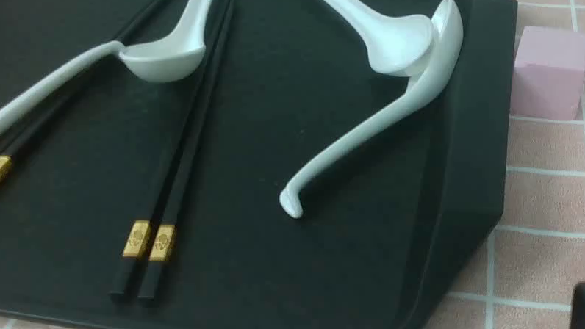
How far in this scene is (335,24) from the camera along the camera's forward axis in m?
0.440

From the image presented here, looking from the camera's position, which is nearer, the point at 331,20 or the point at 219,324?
the point at 219,324

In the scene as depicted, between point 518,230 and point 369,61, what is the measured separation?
0.499 feet

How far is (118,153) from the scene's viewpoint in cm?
36.8

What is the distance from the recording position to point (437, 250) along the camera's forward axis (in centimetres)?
27.3

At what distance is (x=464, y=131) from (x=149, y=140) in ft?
0.554

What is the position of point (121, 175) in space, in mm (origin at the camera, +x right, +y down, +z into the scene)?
(-86, 6, 355)

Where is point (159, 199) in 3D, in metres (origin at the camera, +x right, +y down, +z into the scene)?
(-0.065, 0.017, 0.340)

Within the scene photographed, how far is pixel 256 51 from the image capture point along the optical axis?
0.425 meters

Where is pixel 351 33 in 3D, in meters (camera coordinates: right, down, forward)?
(0.038, -0.085, 0.431)

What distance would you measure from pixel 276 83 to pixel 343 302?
0.528 ft

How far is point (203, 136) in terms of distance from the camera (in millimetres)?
372

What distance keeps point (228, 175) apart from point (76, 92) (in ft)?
0.386

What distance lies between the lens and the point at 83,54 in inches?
16.06

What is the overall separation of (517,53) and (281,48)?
0.489 feet

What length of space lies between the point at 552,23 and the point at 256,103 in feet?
0.664

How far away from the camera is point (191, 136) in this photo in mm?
372

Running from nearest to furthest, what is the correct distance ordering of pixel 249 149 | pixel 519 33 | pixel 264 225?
pixel 264 225, pixel 249 149, pixel 519 33

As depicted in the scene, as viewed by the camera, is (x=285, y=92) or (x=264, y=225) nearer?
(x=264, y=225)

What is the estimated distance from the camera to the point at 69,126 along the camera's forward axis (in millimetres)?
387

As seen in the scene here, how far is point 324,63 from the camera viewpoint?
1.343 feet

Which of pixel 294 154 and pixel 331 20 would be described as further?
pixel 331 20

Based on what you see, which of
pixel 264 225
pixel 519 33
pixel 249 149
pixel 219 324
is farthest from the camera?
pixel 519 33
